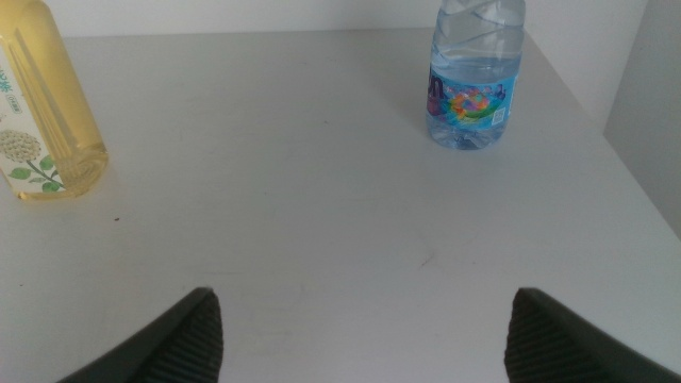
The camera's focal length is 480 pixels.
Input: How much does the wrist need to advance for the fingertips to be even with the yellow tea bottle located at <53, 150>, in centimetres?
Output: 22.3
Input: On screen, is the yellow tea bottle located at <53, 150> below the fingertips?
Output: no
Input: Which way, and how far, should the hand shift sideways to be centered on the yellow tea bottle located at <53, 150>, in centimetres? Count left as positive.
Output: 20.6
